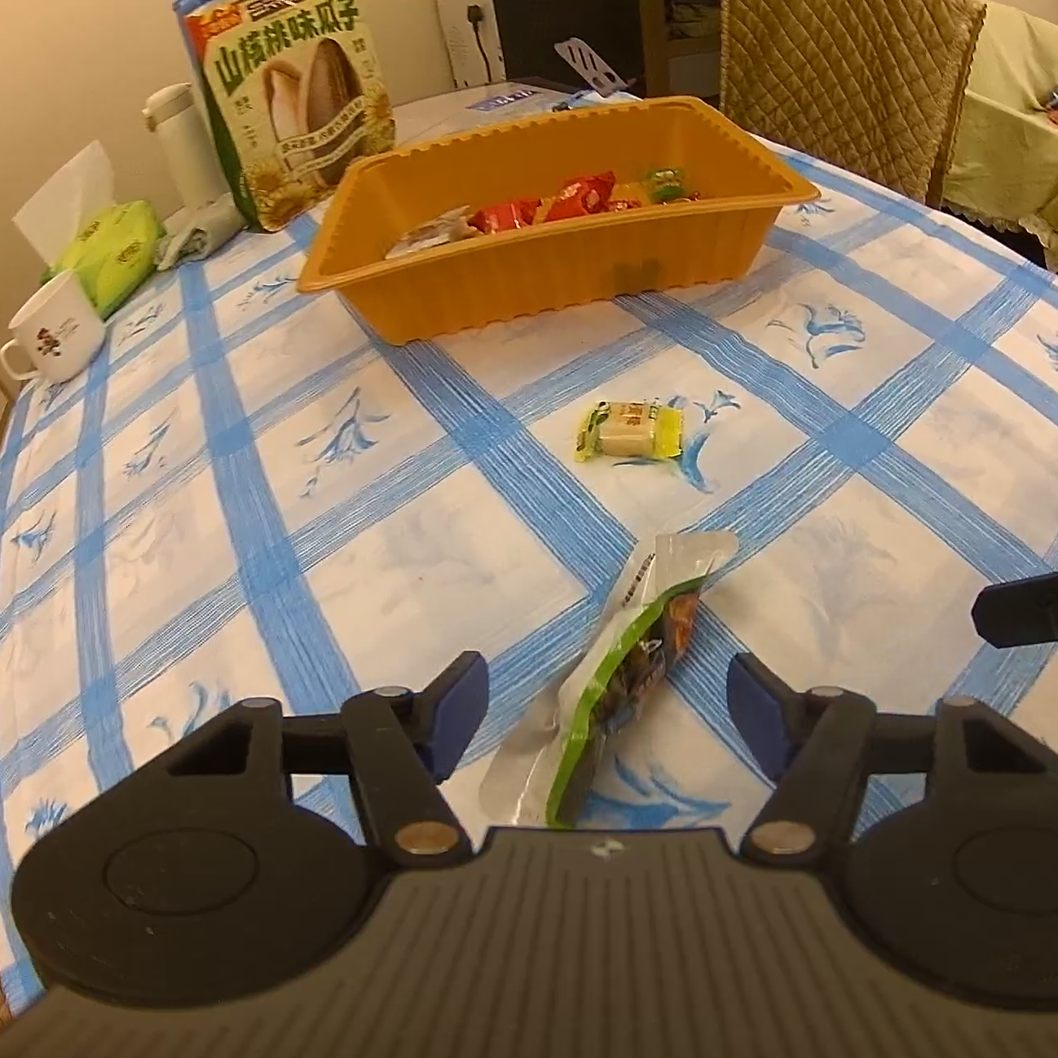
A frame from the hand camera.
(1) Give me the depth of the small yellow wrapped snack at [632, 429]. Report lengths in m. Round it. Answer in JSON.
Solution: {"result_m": 0.25}
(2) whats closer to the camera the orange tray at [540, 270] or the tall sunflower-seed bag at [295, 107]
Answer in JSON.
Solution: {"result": "orange tray"}
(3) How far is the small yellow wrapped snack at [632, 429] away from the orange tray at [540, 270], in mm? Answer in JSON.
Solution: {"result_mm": 109}
